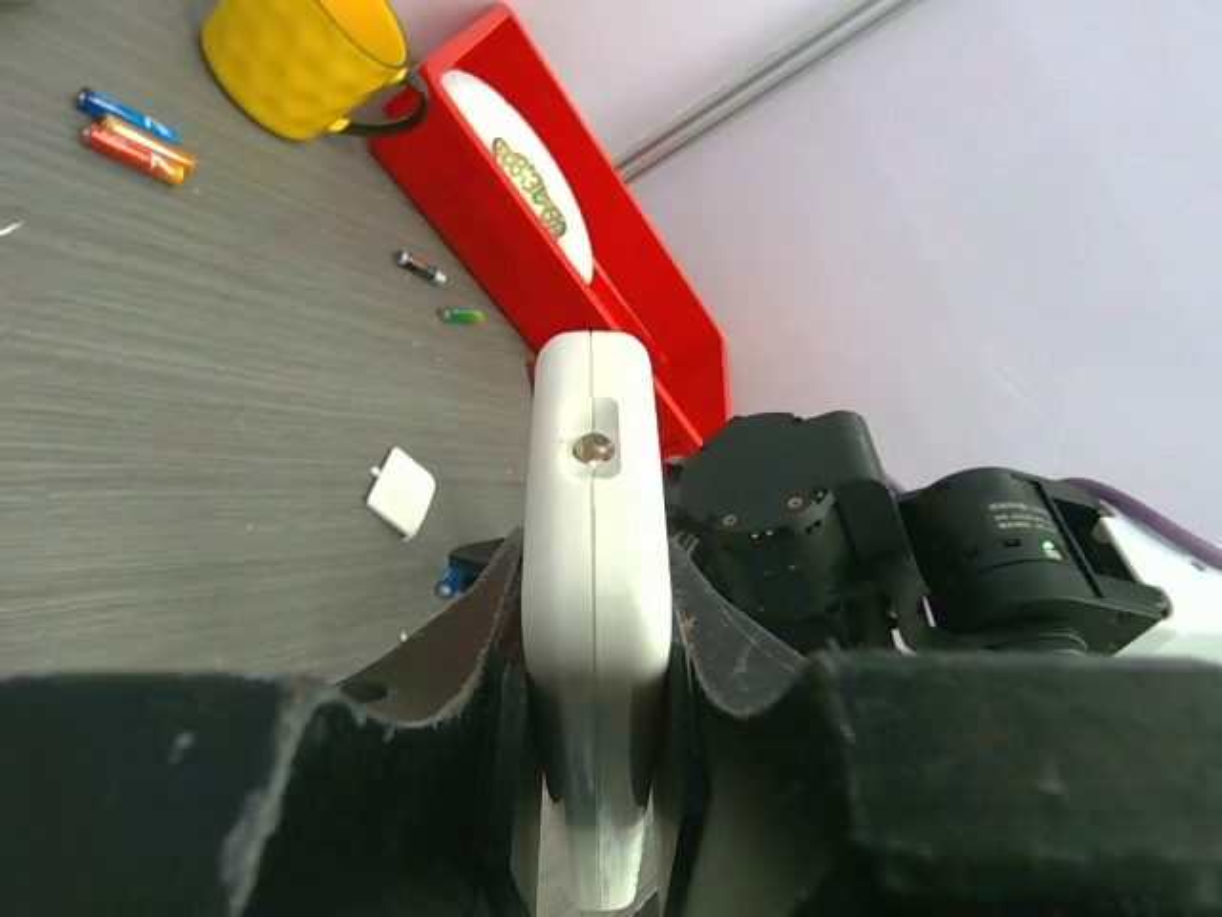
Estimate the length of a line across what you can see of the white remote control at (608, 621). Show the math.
Real span ≈ 1.7 cm
Endpoints: (524, 621), (671, 621)
Span in pixels = 671 − 524 = 147 px
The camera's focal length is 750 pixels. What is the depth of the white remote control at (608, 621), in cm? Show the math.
Depth = focal length × real span ÷ span in pixels = 750 × 1.7 ÷ 147 = 8.7 cm
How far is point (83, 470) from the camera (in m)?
0.276
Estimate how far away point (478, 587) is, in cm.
11.6
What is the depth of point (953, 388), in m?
0.793
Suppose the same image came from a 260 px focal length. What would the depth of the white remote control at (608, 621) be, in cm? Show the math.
Depth = focal length × real span ÷ span in pixels = 260 × 1.7 ÷ 147 = 3.0 cm
